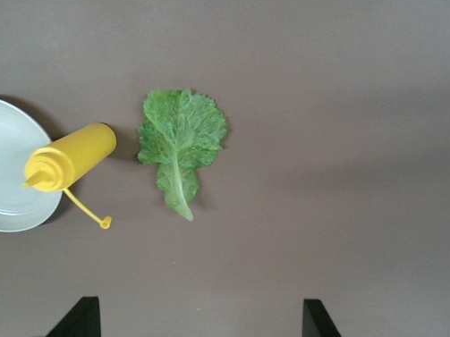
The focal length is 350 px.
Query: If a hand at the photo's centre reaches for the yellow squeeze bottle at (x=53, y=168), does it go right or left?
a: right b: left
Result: b
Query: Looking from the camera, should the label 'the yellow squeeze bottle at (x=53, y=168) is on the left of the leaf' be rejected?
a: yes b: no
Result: b
